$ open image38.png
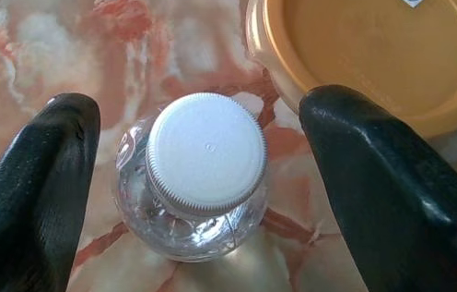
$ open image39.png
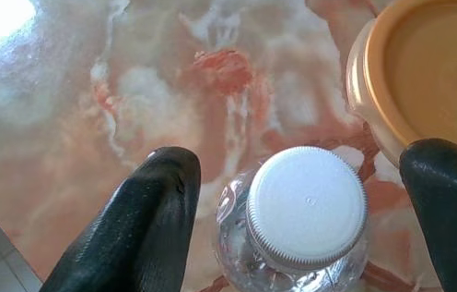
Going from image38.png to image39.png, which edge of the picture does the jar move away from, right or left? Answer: Left
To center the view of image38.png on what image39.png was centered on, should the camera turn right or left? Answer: Left
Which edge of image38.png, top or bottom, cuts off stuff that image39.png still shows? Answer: Top
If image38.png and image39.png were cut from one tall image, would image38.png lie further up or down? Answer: Down
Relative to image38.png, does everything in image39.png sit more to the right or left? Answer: Right
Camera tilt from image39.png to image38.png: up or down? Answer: Down
